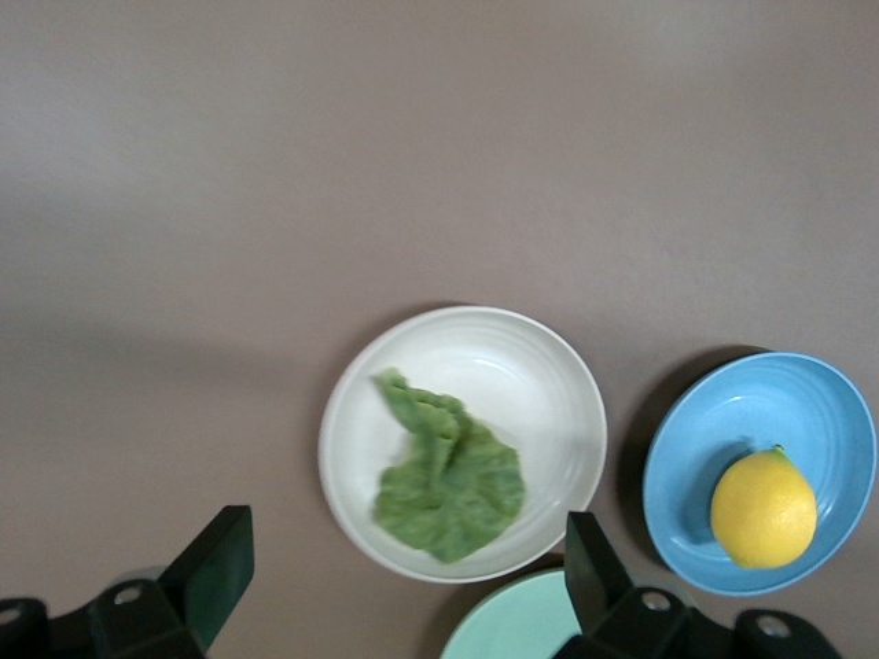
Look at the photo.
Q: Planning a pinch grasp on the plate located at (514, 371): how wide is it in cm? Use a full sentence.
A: In reality, the plate located at (514, 371) is 19.5 centimetres wide.
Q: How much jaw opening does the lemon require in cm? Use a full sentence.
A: The true width of the lemon is 7.6 centimetres.
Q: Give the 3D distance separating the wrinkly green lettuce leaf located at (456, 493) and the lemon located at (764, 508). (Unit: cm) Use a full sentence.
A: The lemon located at (764, 508) lies at a distance from the wrinkly green lettuce leaf located at (456, 493) of about 21.6 centimetres.
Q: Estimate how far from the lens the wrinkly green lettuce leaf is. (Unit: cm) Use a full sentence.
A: The distance between the lens and the wrinkly green lettuce leaf is 37.0 centimetres.
